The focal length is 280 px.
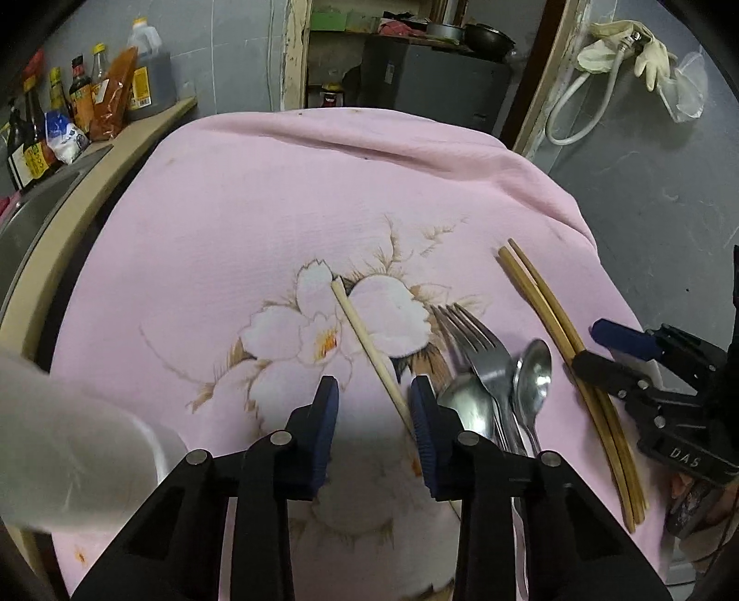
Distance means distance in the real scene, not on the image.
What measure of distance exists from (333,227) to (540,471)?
17.4cm

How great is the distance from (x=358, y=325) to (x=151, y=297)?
0.422ft

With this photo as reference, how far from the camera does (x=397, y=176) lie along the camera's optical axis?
22.6 cm

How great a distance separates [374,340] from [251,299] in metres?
0.070

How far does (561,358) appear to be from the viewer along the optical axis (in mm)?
152

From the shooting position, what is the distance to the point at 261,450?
0.071m

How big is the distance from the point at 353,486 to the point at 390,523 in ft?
0.075

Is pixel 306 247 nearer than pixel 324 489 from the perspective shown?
No

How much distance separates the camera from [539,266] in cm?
19.7

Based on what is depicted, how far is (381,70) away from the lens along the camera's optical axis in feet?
2.768

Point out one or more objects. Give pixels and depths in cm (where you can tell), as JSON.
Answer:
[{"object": "pink flowered cloth", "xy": [277, 208], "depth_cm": 18.5}, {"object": "white plastic holder", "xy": [69, 439]}]

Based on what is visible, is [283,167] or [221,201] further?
[283,167]

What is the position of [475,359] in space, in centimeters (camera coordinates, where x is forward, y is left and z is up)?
(13.2, -5.2, -2.4)

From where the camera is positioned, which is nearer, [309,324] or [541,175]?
[309,324]

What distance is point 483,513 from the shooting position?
1.91 inches

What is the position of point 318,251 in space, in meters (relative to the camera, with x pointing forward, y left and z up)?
(0.169, 0.032, 0.037)

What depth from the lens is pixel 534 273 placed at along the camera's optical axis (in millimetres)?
178

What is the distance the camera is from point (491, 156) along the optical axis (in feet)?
0.747
